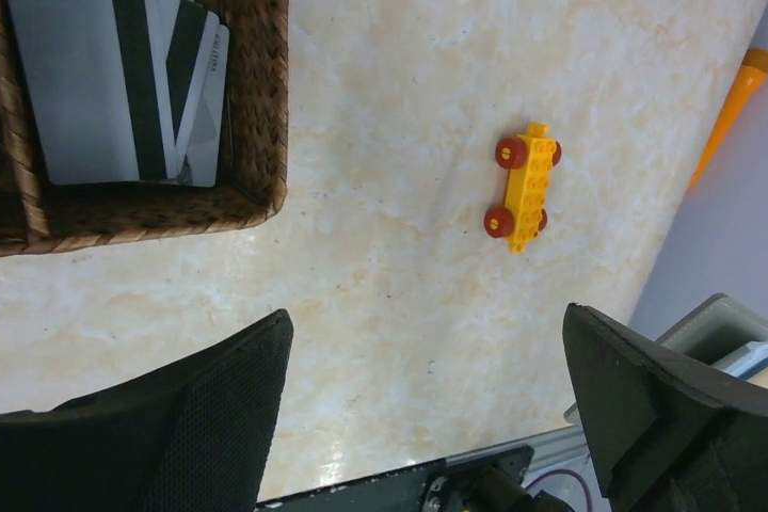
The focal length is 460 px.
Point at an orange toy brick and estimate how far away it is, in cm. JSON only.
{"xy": [528, 152], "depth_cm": 39.4}
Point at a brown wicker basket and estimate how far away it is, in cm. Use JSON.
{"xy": [38, 218], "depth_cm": 16.5}
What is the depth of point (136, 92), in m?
0.220
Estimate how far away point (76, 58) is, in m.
0.202
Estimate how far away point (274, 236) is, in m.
0.308
